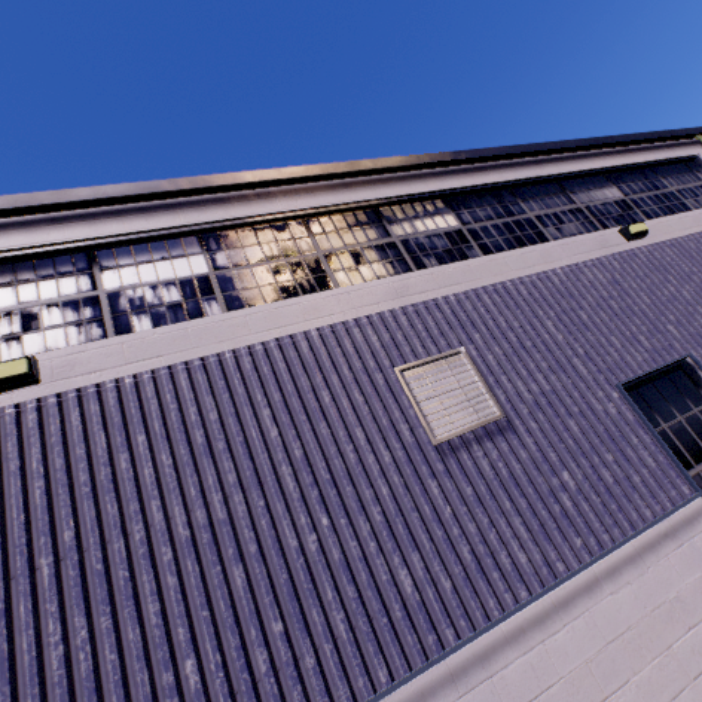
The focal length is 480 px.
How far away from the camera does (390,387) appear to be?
545 cm

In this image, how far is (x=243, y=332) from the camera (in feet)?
18.1

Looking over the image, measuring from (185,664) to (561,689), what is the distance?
10.3ft

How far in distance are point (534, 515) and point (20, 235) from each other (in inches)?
257

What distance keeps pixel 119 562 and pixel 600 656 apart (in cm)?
428

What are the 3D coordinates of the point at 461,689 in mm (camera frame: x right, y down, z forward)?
(932, 2792, 4036)

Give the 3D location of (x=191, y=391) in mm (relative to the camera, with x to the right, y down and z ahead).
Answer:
(-1621, 406, 5039)

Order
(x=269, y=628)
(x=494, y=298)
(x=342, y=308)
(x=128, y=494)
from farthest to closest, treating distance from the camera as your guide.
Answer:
1. (x=494, y=298)
2. (x=342, y=308)
3. (x=128, y=494)
4. (x=269, y=628)

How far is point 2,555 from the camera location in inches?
160

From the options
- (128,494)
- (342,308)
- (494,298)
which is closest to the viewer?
(128,494)

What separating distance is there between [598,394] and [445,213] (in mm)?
3613

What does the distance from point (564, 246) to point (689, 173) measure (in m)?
5.08

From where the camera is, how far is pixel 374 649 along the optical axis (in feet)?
13.4

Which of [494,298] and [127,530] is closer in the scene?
[127,530]

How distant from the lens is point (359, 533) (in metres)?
4.56

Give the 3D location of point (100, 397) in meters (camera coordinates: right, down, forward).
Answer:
(-2.43, 0.44, 4.86)

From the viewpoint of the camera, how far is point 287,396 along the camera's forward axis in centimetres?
519

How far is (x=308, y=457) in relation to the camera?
4.87 metres

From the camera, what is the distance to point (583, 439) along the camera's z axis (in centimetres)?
550

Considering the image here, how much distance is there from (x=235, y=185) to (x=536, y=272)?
4.54 m

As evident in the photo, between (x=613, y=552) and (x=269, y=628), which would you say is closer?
(x=269, y=628)

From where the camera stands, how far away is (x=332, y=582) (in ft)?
14.1

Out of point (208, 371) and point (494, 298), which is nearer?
point (208, 371)
